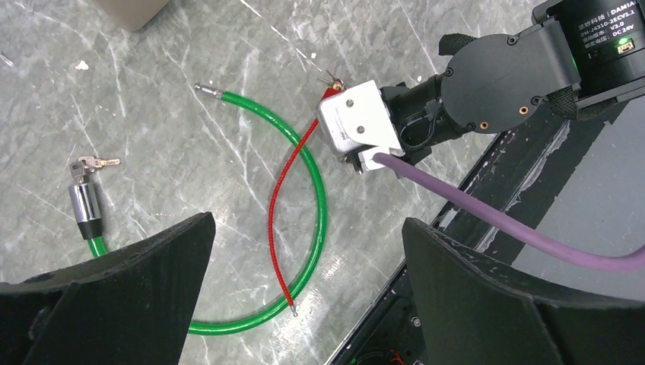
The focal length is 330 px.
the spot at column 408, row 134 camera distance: 28.3 cm
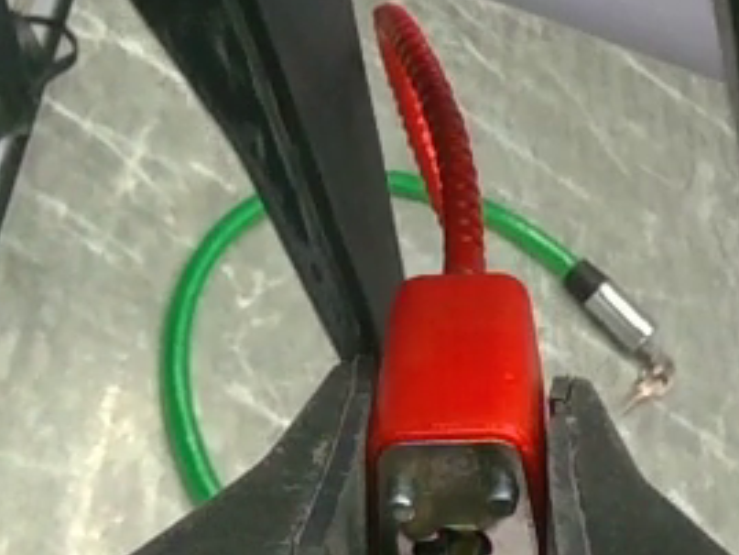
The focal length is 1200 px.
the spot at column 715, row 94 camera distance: 80.6 cm
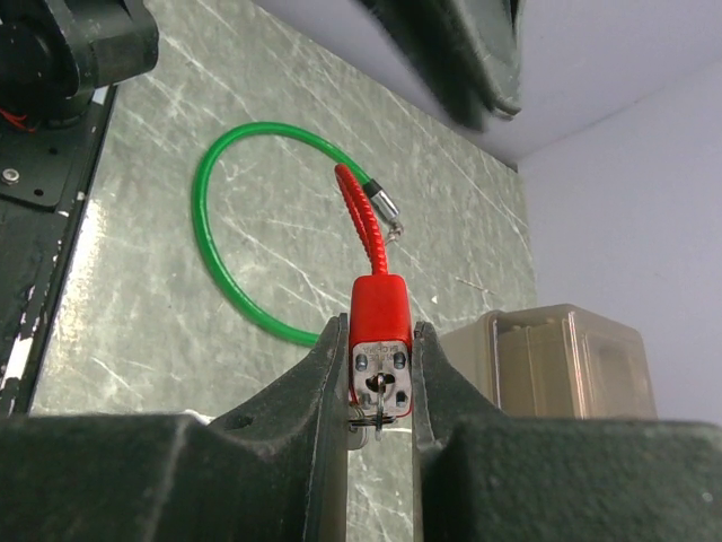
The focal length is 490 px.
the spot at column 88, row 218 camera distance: 43.7 cm
